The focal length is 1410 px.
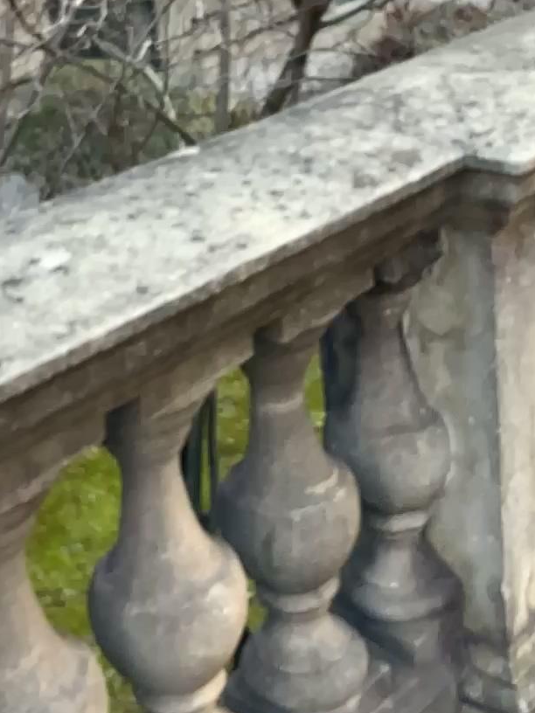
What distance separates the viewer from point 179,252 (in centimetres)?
148

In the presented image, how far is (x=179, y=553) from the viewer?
5.68ft

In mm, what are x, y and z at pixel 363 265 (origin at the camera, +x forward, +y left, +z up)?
(1797, -122, 116)

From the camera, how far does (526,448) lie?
2.18m

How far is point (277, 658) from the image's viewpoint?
202cm

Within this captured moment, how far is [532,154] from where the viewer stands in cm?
183

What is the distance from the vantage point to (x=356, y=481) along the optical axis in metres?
2.11

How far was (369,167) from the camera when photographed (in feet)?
5.53

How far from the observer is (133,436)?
1643 millimetres

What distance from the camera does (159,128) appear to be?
2.43m
